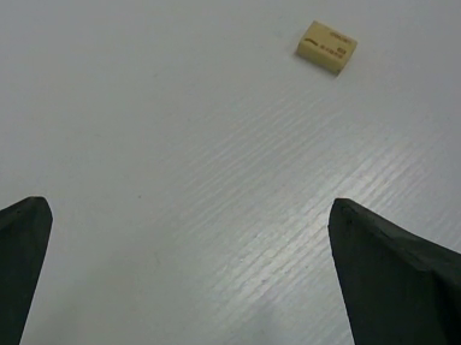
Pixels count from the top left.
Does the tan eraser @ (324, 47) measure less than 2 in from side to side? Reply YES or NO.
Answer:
YES
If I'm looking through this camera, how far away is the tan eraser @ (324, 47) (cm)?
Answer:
It's 29.5 cm away.
